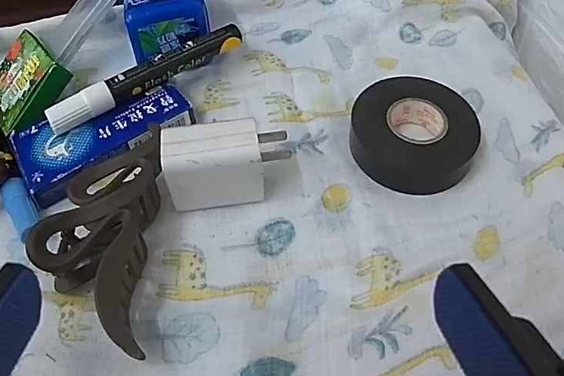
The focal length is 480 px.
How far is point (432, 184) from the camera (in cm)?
23.0
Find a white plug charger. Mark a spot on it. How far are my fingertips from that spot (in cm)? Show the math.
Where the fingertips would meet: pixel (246, 269), depth ~ 12.9 cm
White plug charger: pixel (222, 166), depth ~ 22.0 cm
Ahead = object depth - fingertip depth = 22.0 - 12.9 = 9.1 cm
Right of the fingertips ~ -1.0 cm
Down from the fingertips ~ -2.3 cm
Total distance = sqrt(ahead**2 + right**2 + down**2) = sqrt(9.1**2 + (-1.0)**2 + (-2.3)**2) = 9.4 cm
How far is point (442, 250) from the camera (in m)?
0.212
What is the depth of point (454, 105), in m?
0.254
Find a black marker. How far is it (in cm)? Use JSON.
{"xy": [145, 81], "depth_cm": 28.0}
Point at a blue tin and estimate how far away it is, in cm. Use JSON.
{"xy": [168, 16], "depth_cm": 29.1}
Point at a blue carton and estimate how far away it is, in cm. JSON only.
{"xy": [103, 143], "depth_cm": 26.0}
